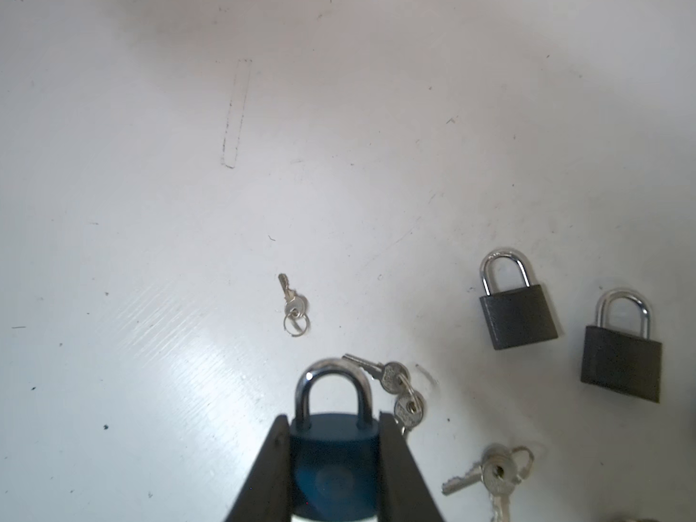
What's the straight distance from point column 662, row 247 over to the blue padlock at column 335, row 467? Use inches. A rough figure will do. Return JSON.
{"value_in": 9}
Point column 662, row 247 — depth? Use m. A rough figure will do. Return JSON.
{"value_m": 0.19}
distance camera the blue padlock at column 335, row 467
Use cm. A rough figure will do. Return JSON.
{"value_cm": 7}
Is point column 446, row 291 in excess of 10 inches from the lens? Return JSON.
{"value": false}
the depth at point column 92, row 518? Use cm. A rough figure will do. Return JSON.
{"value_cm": 19}
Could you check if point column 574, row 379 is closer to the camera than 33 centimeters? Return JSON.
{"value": true}
